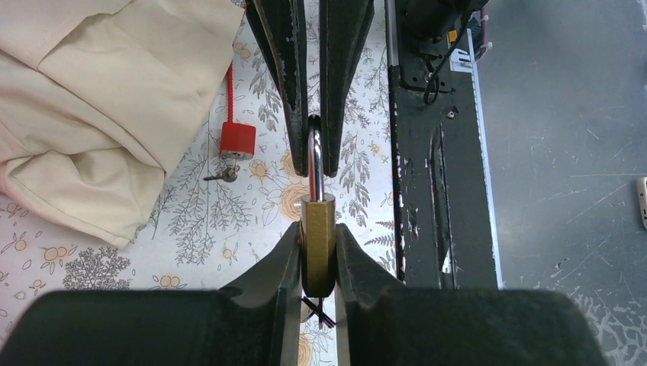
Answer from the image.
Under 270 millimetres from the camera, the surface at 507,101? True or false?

false

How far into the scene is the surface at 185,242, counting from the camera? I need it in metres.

Maybe 0.308 metres.

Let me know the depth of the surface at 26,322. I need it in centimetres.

Depth: 3.2 centimetres.

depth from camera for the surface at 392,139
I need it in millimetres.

Roughly 398 millimetres from the viewpoint.

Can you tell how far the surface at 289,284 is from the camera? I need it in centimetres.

I'd estimate 8.0 centimetres.

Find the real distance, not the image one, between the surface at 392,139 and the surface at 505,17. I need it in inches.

Approximately 11.4 inches.

